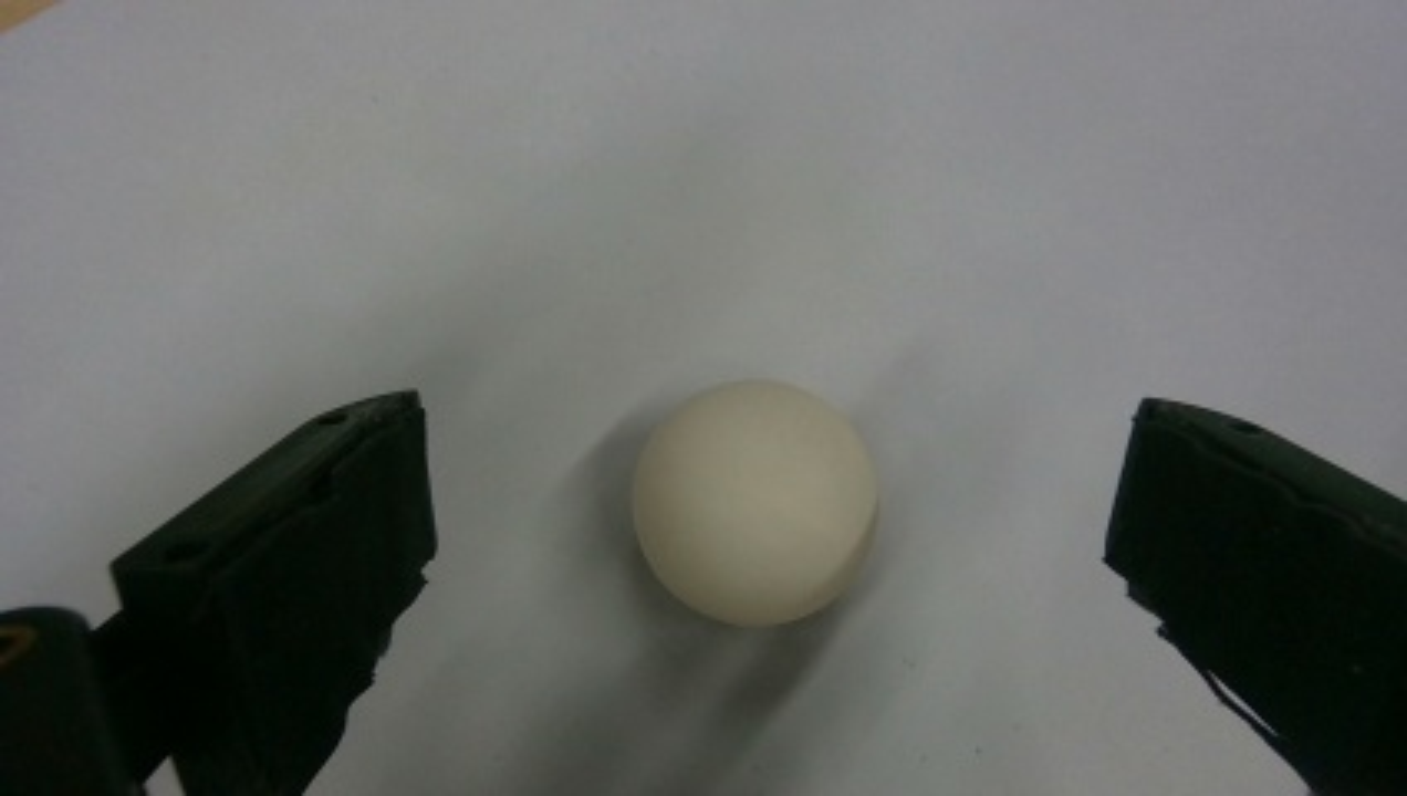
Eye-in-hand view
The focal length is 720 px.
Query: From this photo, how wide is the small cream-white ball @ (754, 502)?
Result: About 3.8 cm.
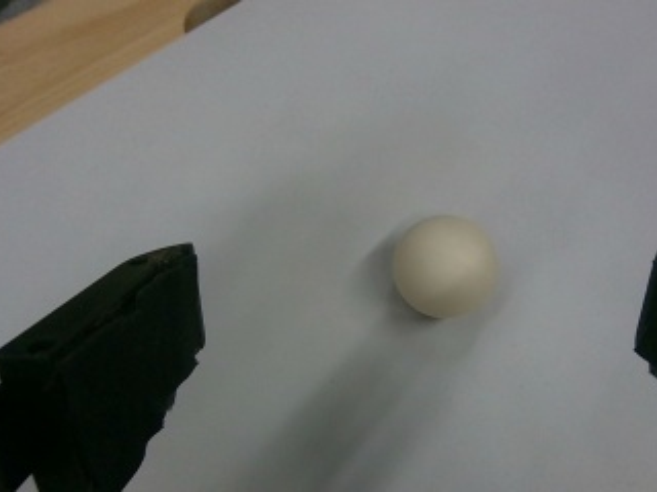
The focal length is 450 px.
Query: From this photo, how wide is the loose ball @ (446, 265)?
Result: About 4.0 cm.
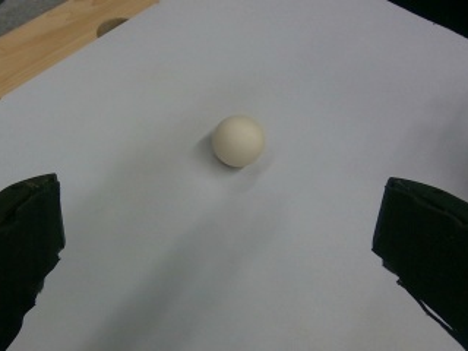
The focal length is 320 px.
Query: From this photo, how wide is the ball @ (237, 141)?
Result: About 4.1 cm.
